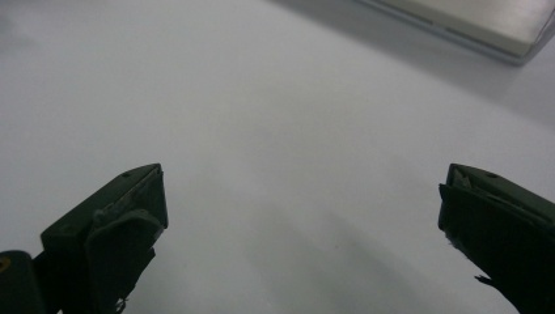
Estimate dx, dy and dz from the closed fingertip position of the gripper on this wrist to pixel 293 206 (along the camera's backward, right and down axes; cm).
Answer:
(-3.0, 0.0, 1.8)

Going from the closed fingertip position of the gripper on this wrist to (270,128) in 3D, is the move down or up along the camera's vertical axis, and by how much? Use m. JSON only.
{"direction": "up", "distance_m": 0.023}

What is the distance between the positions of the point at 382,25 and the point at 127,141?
0.198 meters

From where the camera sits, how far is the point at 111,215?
2.54 inches

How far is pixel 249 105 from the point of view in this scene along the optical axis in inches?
6.98

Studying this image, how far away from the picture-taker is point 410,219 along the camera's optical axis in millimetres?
138

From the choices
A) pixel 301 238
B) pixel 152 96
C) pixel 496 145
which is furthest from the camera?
pixel 152 96

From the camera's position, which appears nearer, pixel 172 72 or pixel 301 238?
pixel 301 238

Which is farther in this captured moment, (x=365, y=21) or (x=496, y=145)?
(x=365, y=21)

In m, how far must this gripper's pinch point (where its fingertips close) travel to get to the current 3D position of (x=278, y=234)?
0.039

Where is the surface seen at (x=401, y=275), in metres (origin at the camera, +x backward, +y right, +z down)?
(-0.125, 0.055, 0.052)

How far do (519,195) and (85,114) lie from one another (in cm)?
21.0

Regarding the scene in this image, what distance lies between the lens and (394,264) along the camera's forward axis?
12.7 cm

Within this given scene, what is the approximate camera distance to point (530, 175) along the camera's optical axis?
0.487 ft

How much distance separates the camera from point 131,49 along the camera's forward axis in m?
0.206

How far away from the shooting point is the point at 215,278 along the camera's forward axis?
12.6 cm

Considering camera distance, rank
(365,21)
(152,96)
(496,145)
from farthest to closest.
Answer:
(365,21)
(152,96)
(496,145)

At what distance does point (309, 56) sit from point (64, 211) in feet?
0.564

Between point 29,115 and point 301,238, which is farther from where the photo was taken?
point 29,115

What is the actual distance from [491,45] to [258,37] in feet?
0.525

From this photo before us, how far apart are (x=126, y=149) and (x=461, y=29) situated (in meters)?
0.233

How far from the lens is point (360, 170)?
0.499ft

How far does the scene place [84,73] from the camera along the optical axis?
193 millimetres

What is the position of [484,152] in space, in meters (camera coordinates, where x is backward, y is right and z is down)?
(-0.157, 0.115, -0.002)

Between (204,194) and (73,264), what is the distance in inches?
3.56

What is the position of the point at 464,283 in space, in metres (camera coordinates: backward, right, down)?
(-0.123, 0.081, 0.055)

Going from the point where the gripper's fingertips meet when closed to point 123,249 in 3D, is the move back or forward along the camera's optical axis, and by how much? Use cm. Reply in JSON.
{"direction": "back", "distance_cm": 4.6}
